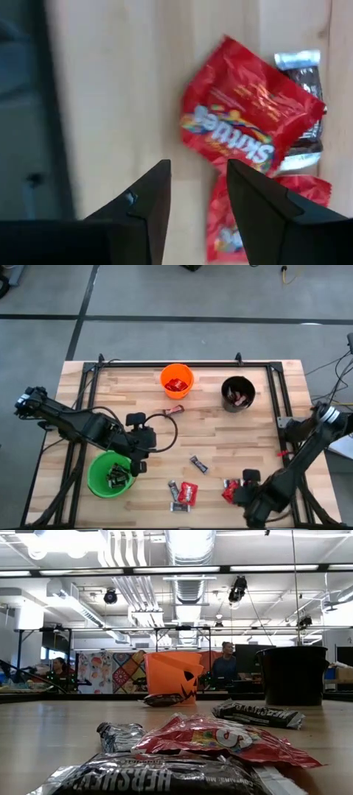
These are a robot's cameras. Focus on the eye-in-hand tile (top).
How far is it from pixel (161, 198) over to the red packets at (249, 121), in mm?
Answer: 95mm
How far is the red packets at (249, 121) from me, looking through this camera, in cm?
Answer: 15.1cm
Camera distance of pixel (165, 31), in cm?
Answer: 16.3cm
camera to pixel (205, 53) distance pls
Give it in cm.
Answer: 16.3cm
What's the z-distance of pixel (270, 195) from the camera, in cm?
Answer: 7.1cm
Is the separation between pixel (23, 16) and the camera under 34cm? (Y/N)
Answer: Y
